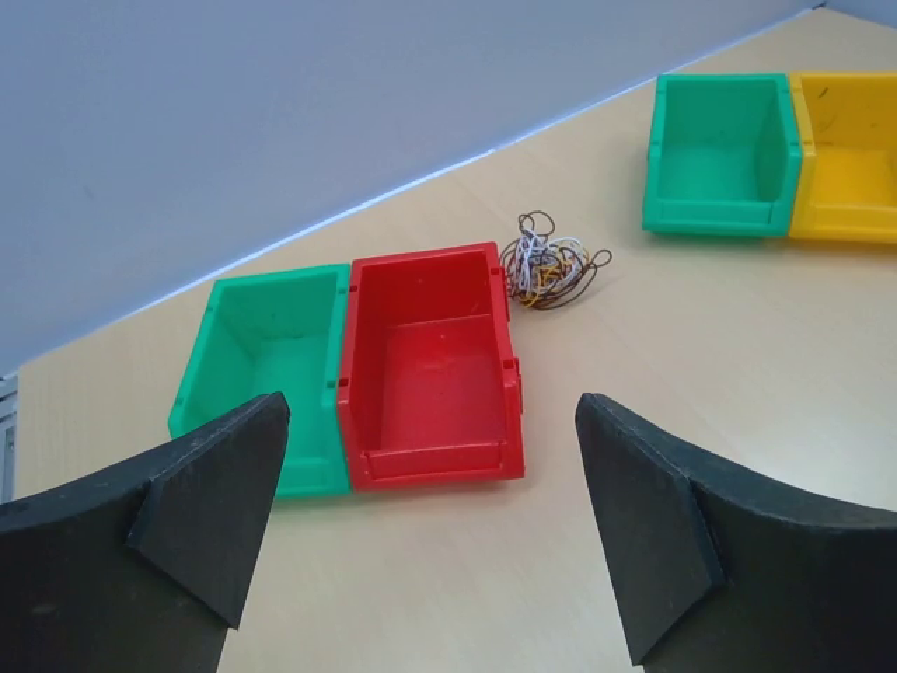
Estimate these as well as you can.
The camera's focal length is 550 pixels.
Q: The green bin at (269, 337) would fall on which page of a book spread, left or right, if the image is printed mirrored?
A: Right.
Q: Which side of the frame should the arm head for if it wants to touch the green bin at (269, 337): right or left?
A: Left.
